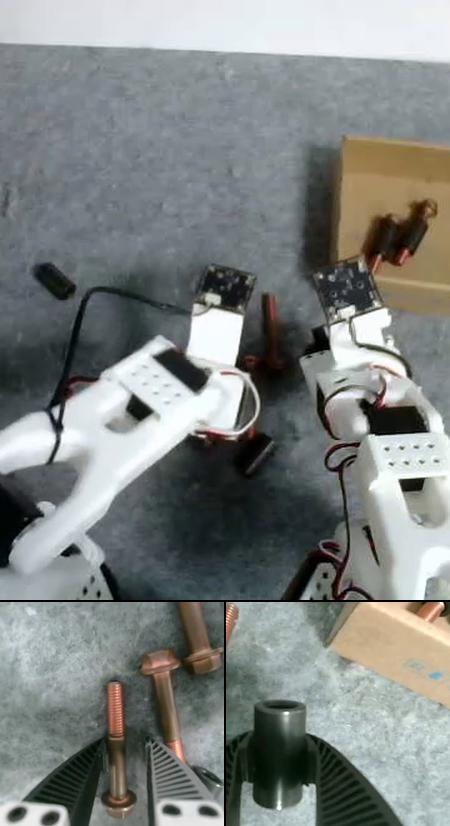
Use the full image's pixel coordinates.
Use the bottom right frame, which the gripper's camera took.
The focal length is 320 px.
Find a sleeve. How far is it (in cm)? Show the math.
Location: (279, 724)
Edge pixels: (280, 700), (280, 809)
Apparent size = 809 - 700 = 109 px
Real size ≈ 3.9 cm
Depth = focal length · real size / apparent size = 320 · 3.9 / 109 = 11.4 cm
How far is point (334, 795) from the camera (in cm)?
9.1
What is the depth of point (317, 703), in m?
0.15
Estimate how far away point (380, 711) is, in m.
0.16
